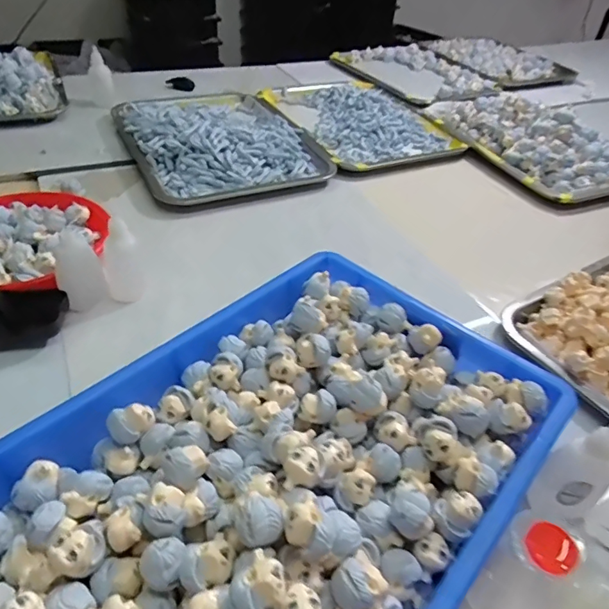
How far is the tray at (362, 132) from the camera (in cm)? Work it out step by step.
Edges: (257, 93), (466, 149)
Real size ≈ 38.9 cm
Apparent size = sqrt((466 - 257)^2 + (149 - 93)^2) = 216 px
Focal length ≈ 470 px
Depth = focal length * real size / apparent size = 470 * 38.9 / 216 = 84.6 cm
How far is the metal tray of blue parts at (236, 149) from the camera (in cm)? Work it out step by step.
Edges: (111, 112), (336, 170)
Real size ≈ 35.9 cm
Apparent size = sqrt((336 - 111)^2 + (170 - 112)^2) = 232 px
Depth = focal length * real size / apparent size = 470 * 35.9 / 232 = 72.7 cm
